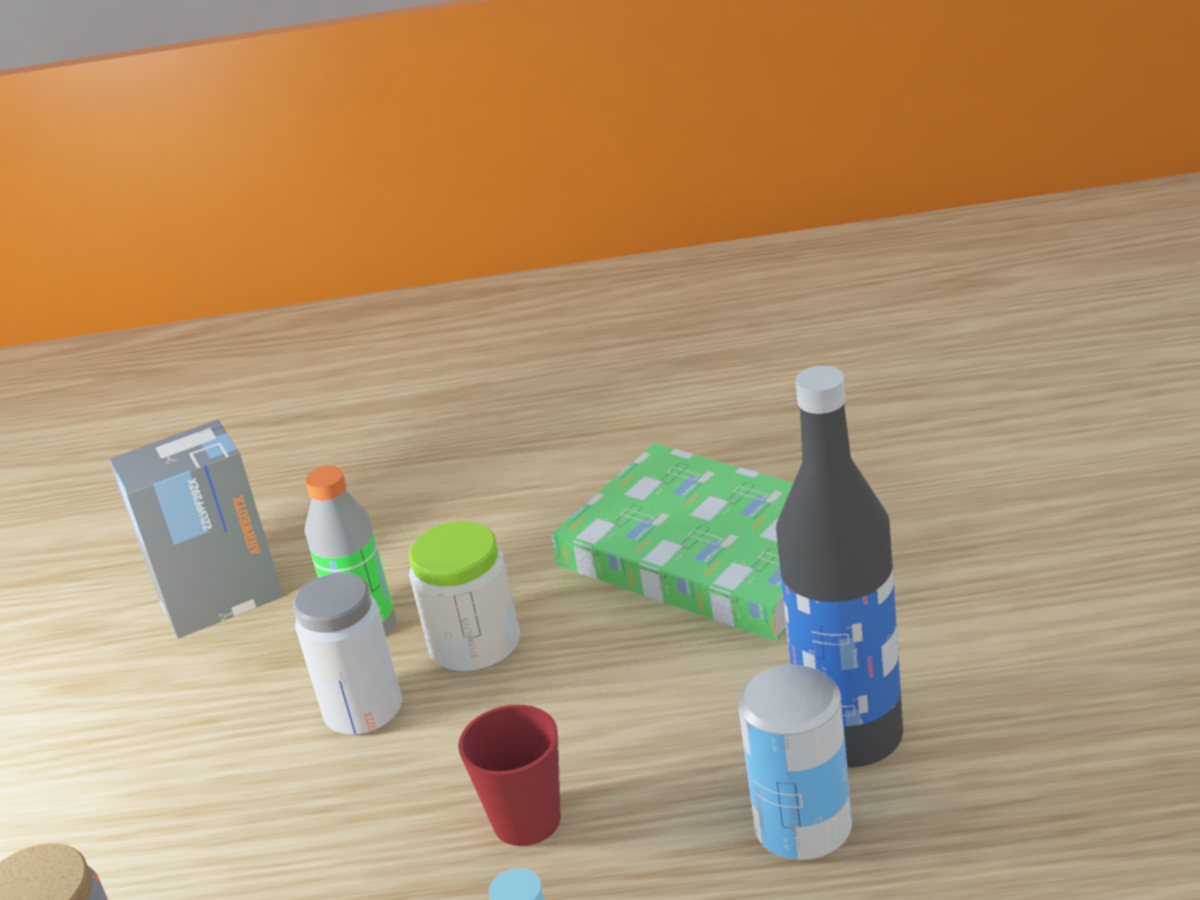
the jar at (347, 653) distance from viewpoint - 4.2 feet.
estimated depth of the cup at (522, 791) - 3.9 feet.
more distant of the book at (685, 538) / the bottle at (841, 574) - The book.
